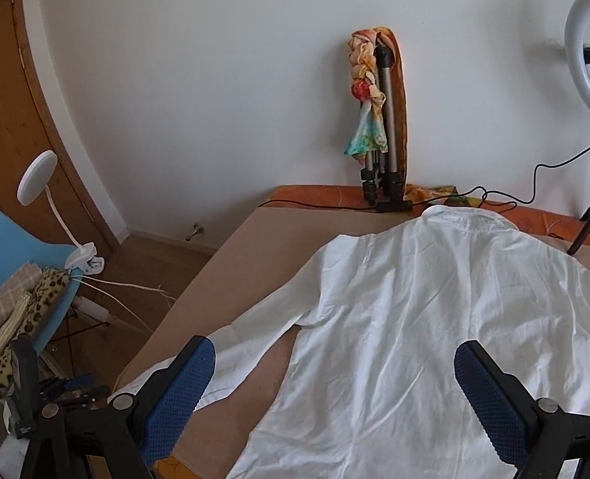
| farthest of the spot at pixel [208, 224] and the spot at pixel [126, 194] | the spot at pixel [126, 194] |
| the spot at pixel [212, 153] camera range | 31.5in |
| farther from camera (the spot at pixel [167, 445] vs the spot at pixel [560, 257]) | the spot at pixel [560, 257] |
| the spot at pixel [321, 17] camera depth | 16.6in |
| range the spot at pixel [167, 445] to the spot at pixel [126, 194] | 58.8in |
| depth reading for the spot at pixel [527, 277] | 13.2in |
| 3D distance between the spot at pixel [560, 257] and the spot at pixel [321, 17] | 23.2in |
